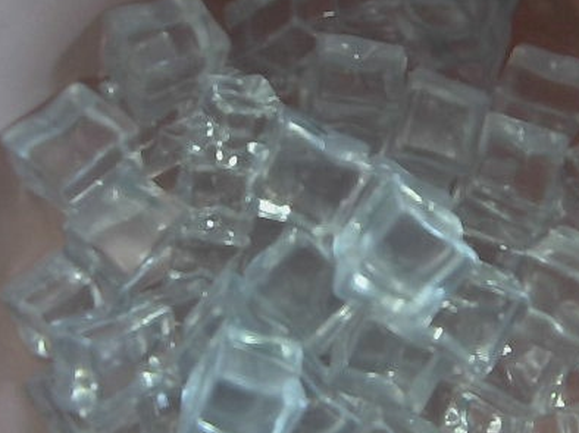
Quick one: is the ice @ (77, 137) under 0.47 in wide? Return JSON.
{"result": false}
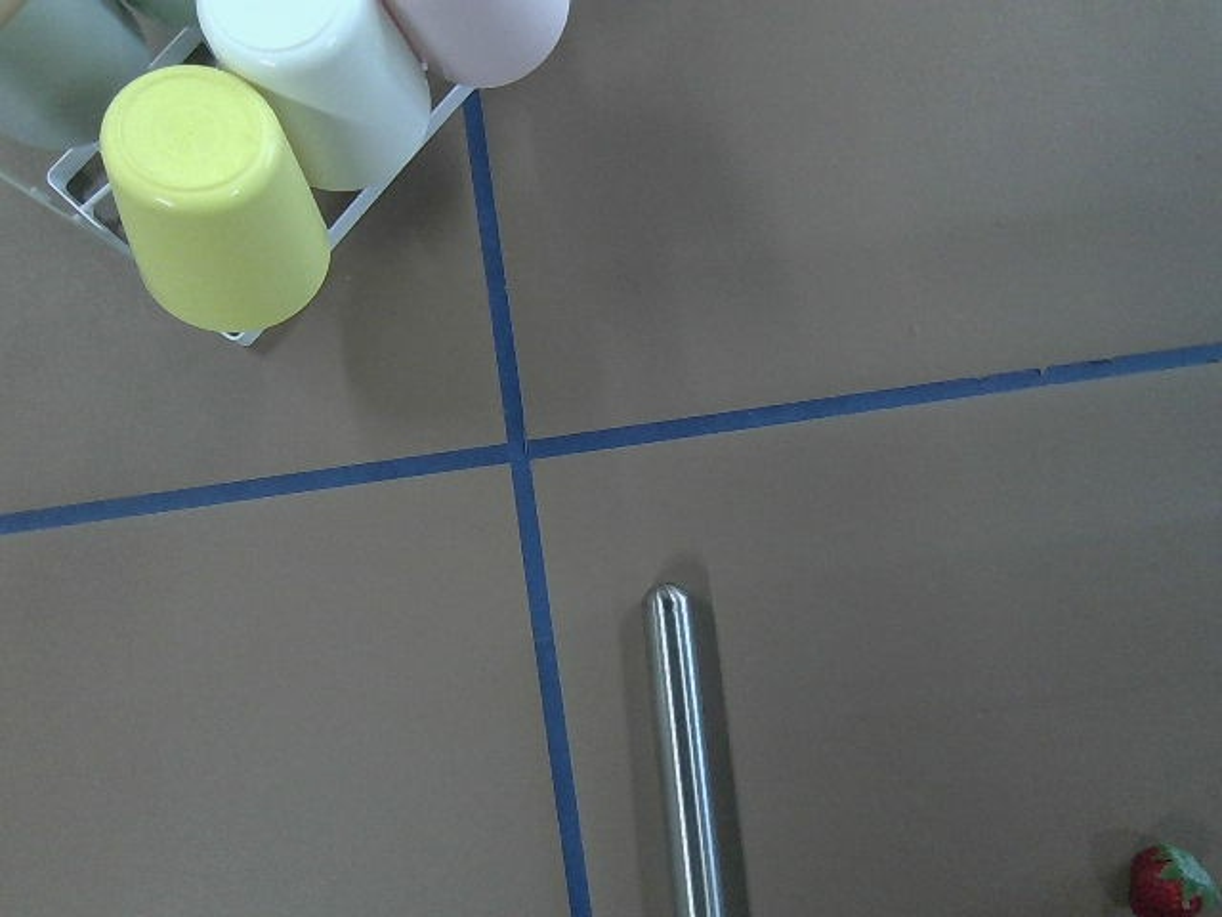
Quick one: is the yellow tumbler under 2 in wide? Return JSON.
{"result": false}
